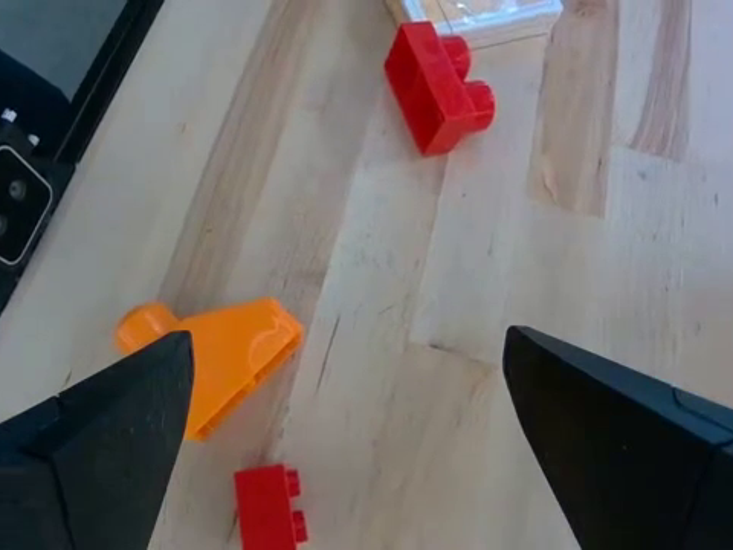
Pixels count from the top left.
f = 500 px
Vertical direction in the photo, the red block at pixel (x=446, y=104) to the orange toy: down.
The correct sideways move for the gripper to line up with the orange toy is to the left.
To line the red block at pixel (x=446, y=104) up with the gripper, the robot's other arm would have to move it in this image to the left.
